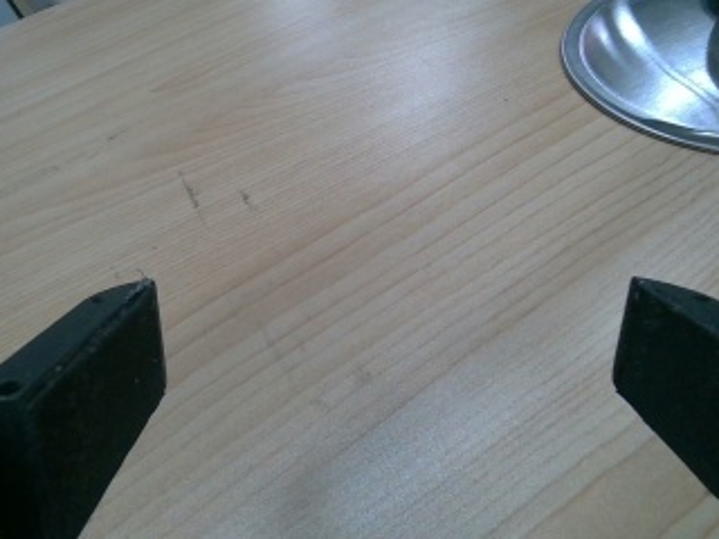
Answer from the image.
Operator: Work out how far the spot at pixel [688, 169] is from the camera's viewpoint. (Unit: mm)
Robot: Approximately 197 millimetres.
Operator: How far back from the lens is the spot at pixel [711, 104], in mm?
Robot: Approximately 209 millimetres.
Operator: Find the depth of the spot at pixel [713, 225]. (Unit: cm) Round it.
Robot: Estimated at 18 centimetres.
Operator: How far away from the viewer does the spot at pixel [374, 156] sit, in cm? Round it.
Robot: Close to 22 centimetres.
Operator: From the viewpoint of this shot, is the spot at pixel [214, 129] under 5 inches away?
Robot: No.
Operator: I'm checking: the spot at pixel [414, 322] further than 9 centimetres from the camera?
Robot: Yes.
